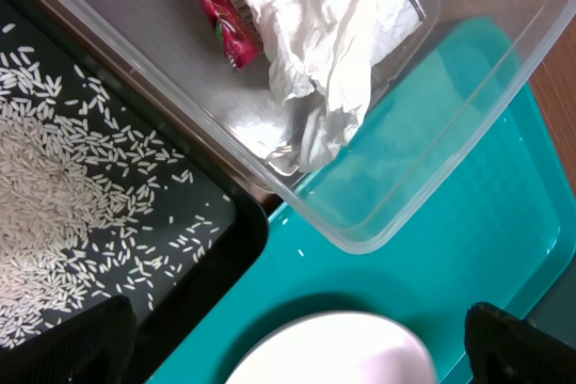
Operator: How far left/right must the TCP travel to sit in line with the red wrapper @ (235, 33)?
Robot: 1.2 in left, approximately.
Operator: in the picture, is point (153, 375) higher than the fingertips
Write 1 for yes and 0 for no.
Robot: 0.
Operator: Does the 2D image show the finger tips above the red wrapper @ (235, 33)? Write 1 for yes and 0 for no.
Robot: 0.
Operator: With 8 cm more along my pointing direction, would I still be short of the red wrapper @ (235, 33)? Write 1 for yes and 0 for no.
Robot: 1
